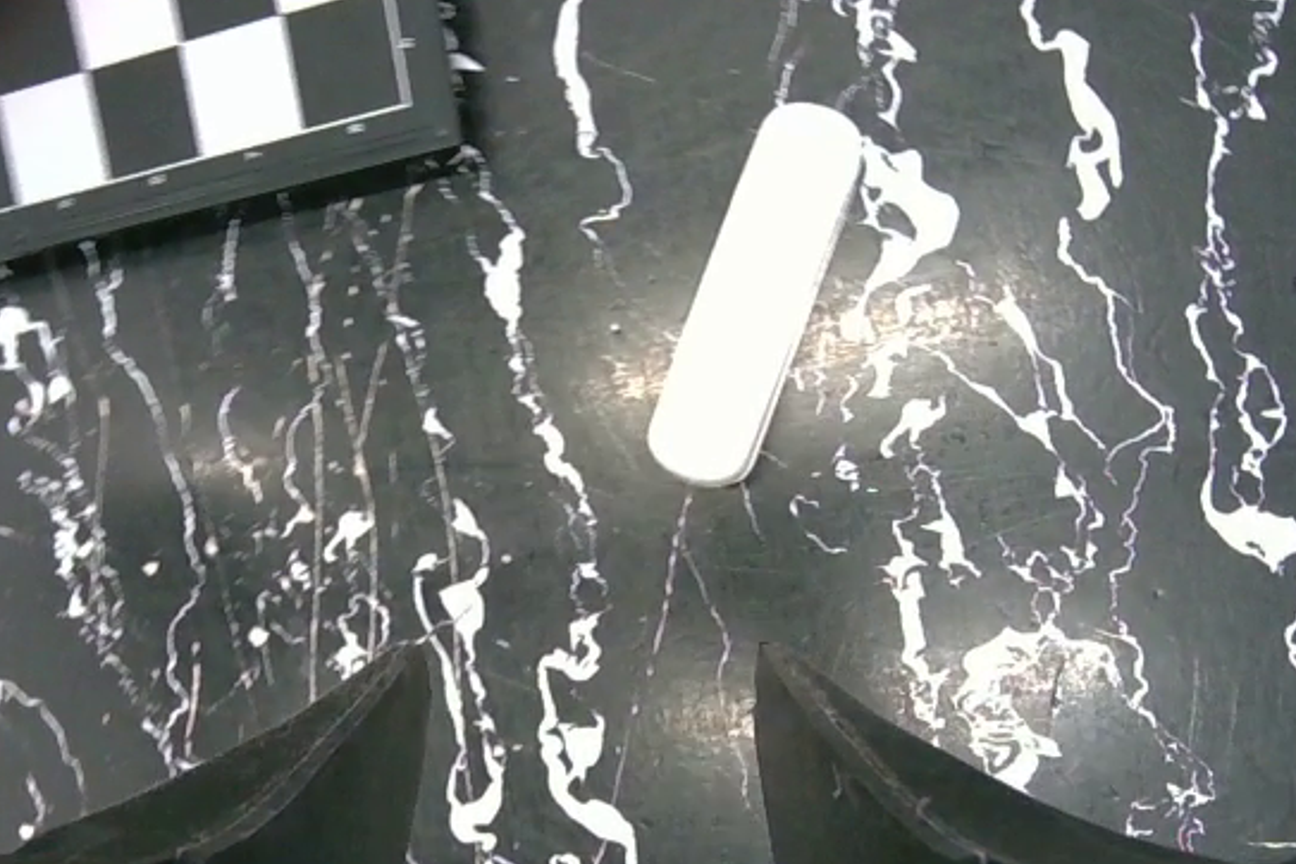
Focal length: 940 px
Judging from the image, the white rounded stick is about 10.4 centimeters long.
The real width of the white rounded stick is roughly 3.0 centimeters.
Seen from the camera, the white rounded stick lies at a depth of 24.6 centimeters.
